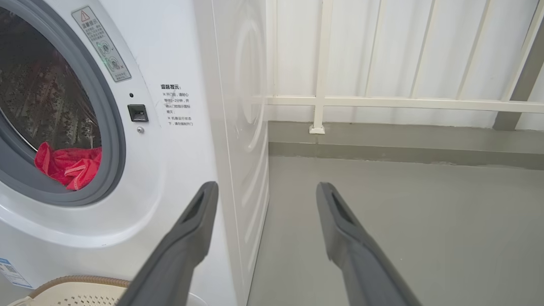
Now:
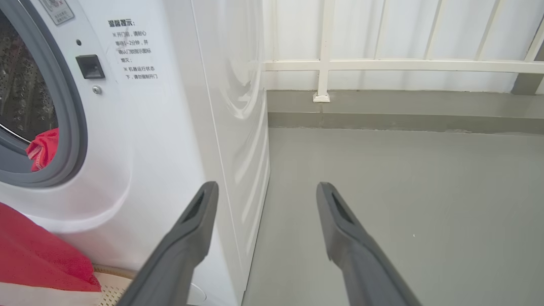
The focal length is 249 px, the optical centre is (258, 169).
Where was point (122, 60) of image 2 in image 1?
[167, 111]
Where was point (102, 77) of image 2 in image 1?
[146, 121]
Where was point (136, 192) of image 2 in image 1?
[161, 212]
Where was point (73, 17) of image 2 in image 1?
[130, 77]
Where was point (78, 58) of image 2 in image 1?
[129, 106]
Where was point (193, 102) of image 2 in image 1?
[217, 142]
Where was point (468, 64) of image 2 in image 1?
[450, 103]
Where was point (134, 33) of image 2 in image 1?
[179, 94]
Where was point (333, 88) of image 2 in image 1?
[328, 121]
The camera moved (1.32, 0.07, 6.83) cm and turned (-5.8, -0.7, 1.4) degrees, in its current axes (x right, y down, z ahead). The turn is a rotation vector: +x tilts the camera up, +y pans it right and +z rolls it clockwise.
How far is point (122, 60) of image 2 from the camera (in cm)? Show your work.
Match in image 1: (167, 111)
Lens distortion: small
Without the rotation = (167, 111) rotated by (5.8, 0.7, -1.4) degrees = (166, 86)
Disparity in x = 166 - 122 = 44 px
Pixels from centre = 166 - 258 = -92 px
Depth = (focal length * move right - pixels from centre * move ahead) / disparity = (249 * 1.32 - (-92) * 6.83) / 44 = (328.68 - (-628.36)) / 44 = 957.04 / 44 = 21.8 cm
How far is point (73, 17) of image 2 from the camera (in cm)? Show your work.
Match in image 1: (130, 77)
Lens distortion: too large to triangulate
Depth ≈ 21.3 cm
